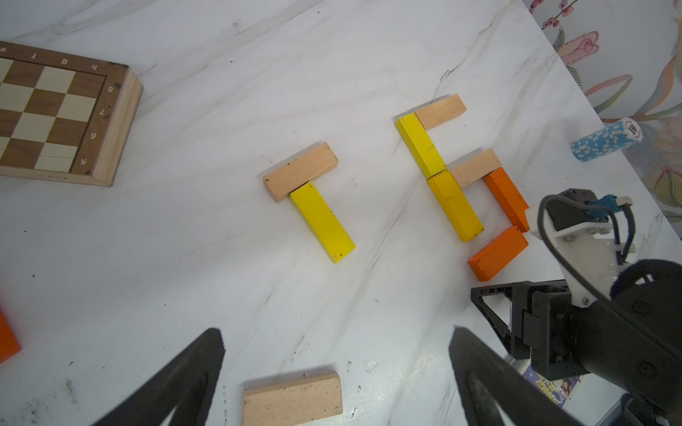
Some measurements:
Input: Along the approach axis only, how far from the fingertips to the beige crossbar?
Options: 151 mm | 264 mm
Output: 264 mm
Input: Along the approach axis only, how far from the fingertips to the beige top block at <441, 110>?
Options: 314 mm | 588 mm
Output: 314 mm
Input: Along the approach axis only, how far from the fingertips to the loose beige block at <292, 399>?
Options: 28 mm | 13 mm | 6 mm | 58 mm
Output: 58 mm
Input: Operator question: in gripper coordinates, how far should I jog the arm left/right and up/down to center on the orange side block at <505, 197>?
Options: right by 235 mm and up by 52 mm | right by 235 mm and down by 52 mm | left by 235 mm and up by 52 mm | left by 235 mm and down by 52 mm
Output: right by 235 mm and down by 52 mm
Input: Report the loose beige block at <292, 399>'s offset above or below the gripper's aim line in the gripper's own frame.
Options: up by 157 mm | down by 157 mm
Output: down by 157 mm
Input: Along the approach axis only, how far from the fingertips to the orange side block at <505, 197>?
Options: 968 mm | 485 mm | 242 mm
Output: 242 mm
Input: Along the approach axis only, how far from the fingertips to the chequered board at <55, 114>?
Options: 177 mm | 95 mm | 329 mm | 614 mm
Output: 177 mm
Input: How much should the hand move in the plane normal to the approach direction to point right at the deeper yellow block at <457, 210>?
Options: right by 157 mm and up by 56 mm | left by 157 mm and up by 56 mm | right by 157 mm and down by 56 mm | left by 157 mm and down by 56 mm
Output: right by 157 mm and down by 56 mm
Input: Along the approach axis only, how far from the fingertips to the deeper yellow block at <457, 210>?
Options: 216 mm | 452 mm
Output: 216 mm
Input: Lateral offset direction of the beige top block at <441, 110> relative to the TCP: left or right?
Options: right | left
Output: right
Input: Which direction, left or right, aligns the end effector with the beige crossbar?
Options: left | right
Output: right
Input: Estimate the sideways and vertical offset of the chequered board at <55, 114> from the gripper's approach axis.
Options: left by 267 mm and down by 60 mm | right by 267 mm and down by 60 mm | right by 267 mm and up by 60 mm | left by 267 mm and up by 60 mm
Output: left by 267 mm and up by 60 mm
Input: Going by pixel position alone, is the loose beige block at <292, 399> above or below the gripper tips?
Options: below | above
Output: below
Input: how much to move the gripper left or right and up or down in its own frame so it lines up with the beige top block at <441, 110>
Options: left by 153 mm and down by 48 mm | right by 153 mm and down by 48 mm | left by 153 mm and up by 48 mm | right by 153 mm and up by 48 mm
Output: right by 153 mm and up by 48 mm
